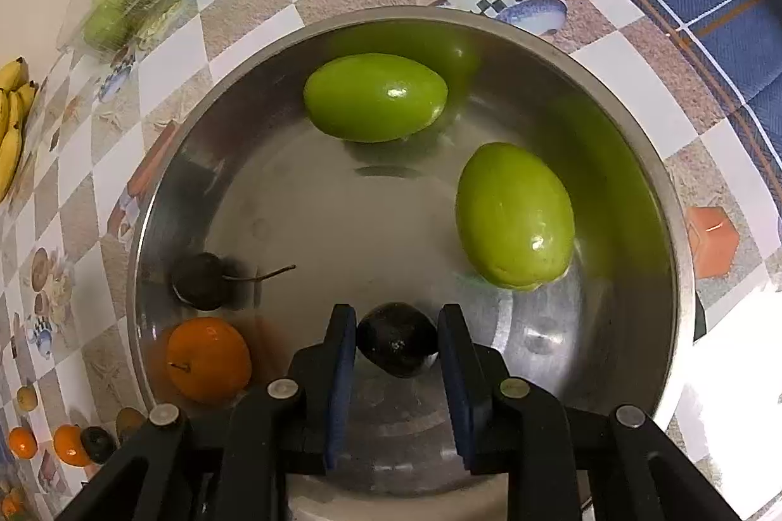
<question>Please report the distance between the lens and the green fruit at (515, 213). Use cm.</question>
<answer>11.4 cm</answer>
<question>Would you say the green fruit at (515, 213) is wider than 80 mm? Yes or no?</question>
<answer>no</answer>
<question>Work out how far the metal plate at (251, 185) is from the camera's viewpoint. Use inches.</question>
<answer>7.3 in</answer>
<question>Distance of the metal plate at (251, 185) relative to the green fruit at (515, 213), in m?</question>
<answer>0.129 m</answer>
